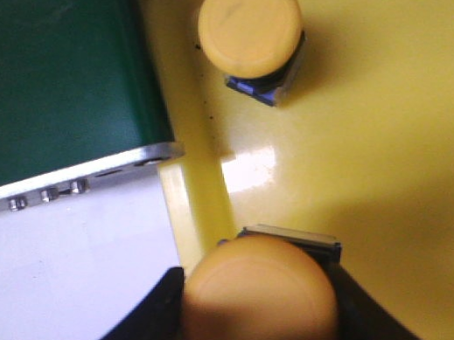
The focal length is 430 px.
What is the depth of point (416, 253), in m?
0.225
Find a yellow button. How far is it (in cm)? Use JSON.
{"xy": [250, 21], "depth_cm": 16.0}
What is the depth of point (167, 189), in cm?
20.9
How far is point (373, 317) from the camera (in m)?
0.085
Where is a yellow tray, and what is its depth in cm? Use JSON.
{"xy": [396, 150], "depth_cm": 22.5}
